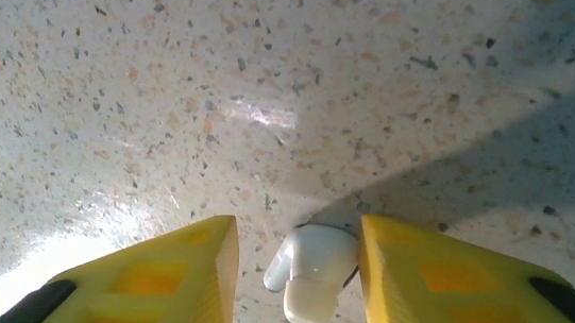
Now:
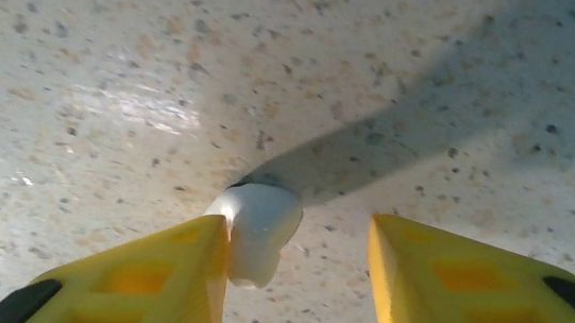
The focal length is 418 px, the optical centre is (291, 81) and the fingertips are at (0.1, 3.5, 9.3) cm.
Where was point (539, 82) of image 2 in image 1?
[523, 160]
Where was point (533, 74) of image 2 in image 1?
[514, 152]
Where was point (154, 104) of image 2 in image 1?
[185, 167]
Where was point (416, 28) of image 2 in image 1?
[383, 106]
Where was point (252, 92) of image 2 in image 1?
[255, 161]
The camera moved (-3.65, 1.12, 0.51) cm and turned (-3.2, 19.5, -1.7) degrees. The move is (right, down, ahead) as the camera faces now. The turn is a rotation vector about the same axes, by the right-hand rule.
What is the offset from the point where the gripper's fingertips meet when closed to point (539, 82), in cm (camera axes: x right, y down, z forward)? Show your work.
Same point in image 1: (523, 160)
Lens distortion: small
With the camera's turn undone = (523, 160) rotated by (3.2, -19.5, 1.7) degrees = (358, 132)
Disparity in x = 358 - 539 = -181 px
Pixels from centre = 358 - 291 = 67 px
Depth = (focal length × move right - pixels from centre × move ahead) / disparity = (418 × (-3.65) - 67 × 0.51) / (-181) = (-1525.7 - 34.17) / (-181) = -1559.87 / (-181) = 8.6 cm
Right of the camera = (x - centre x) × depth / focal length = (539 - 291) × 8.6 / 418 = 5.1 cm
Down from the camera = (y - centre y) × depth / focal length = (82 - 81) × 8.6 / 418 = 0.0 cm
Offset = (right, down, depth) - fingertips = (5.1, 0.0, 8.6) - (0.1, 3.5, 9.3) = (5.0, -3.5, -0.7) cm
Would the fingertips close on that exact spot? no
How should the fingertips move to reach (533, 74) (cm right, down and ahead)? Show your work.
Same point in image 1: (514, 152)
Lens distortion: small
With the camera's turn undone = (514, 152) rotated by (3.2, -19.5, 1.7) degrees = (352, 126)
Disparity in x = 352 - 533 = -181 px
Pixels from centre = 352 - 291 = 61 px
Depth = (focal length × move right - pixels from centre × move ahead) / disparity = (418 × (-3.65) - 61 × 0.51) / (-181) = (-1525.7 - 31.11) / (-181) = -1556.81 / (-181) = 8.6 cm
Right of the camera = (x - centre x) × depth / focal length = (533 - 291) × 8.6 / 418 = 5.0 cm
Down from the camera = (y - centre y) × depth / focal length = (74 - 81) × 8.6 / 418 = -0.1 cm
Offset = (right, down, depth) - fingertips = (5.0, -0.1, 8.6) - (0.1, 3.5, 9.3) = (4.9, -3.6, -0.7) cm
Would the fingertips close on that exact spot? no
